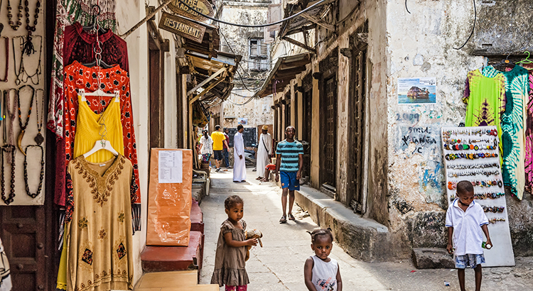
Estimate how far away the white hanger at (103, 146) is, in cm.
268.8
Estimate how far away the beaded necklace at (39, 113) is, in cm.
240.4
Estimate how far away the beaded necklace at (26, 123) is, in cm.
238.5
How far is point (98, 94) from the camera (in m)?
2.701
